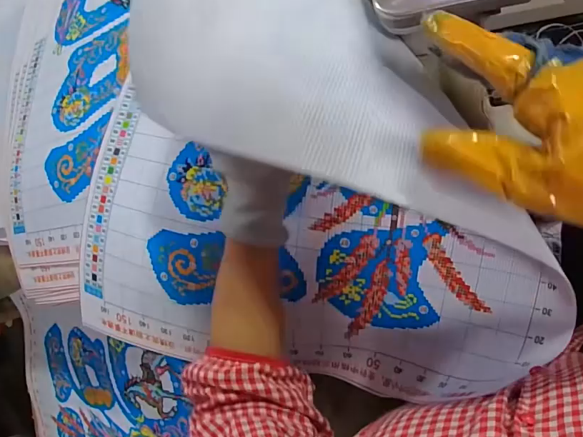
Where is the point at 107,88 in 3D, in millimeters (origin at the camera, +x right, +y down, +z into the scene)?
(-237, -149, 508)

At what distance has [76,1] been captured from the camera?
58.0 cm

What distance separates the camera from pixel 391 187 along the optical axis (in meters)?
0.26

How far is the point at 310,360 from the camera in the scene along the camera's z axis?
17.87 inches

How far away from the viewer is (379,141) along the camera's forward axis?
26.2 centimetres

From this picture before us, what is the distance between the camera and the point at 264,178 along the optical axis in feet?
1.03

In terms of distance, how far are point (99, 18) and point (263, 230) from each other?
43.5 centimetres

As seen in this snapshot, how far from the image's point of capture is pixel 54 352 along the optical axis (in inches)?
33.53

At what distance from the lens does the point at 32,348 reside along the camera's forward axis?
0.88 metres

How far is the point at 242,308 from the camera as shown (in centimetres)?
33.9

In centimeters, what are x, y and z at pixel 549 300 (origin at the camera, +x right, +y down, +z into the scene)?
(21.5, 8.0, 33.1)

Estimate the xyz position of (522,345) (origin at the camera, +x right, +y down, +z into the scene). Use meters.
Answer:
(0.197, 0.122, 0.348)

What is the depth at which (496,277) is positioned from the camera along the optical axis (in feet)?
1.18

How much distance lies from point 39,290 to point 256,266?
0.41 metres
